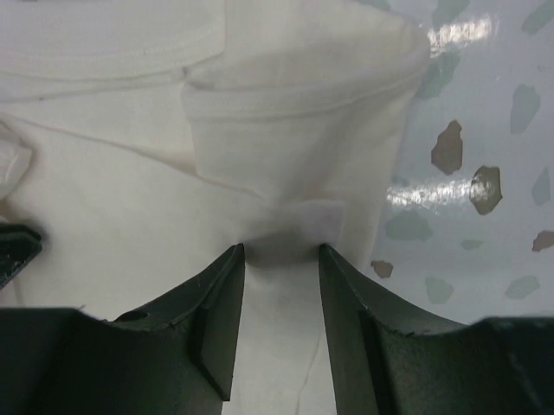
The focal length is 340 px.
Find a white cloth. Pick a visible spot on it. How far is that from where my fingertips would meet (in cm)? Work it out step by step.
Where the fingertips would meet: at (280, 253), depth ≈ 14.9 cm
White cloth: at (272, 159), depth ≈ 14.4 cm
Ahead = object depth − fingertip depth = 14.4 − 14.9 = -0.5 cm
Right of the fingertips ≈ -0.4 cm
Down from the fingertips ≈ -4.0 cm
Straight-line distance = √(ahead² + right² + down²) = √((-0.5)² + (-0.4)² + (-4.0)²) = 4.1 cm
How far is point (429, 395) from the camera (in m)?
0.046
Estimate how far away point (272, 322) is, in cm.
17.4
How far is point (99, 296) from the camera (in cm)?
18.6
